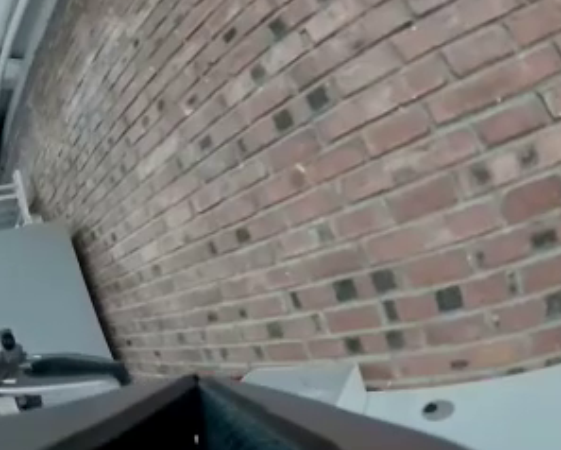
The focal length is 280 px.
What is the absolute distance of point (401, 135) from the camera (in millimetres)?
472

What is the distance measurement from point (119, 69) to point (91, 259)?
774 millimetres

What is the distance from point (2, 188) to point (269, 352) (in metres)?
1.68

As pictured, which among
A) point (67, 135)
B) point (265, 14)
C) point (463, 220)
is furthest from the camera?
point (67, 135)

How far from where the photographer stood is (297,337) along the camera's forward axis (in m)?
0.62

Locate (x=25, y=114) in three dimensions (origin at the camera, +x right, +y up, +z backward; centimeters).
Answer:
(-147.3, 70.0, -120.1)

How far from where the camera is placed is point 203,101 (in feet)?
2.07

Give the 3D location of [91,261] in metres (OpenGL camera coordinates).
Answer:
(-0.788, -0.157, -1.018)

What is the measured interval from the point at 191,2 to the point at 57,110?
880 mm

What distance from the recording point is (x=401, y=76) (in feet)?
1.49

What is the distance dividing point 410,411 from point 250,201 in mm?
516

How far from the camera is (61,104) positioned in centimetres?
95.7

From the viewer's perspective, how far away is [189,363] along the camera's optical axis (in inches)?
32.13

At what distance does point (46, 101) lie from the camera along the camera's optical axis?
1032 mm

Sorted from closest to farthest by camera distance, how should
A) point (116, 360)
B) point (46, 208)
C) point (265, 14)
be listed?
point (265, 14), point (116, 360), point (46, 208)

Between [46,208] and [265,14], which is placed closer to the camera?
[265,14]

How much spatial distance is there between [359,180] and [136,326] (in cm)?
90.4

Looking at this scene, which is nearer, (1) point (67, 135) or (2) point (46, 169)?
(1) point (67, 135)

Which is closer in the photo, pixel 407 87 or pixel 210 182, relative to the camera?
pixel 407 87

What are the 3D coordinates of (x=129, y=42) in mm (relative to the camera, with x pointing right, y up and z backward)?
(-434, 577, -710)

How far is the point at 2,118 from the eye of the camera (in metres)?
1.48

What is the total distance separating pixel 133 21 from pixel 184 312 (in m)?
0.92

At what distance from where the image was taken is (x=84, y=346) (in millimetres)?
862
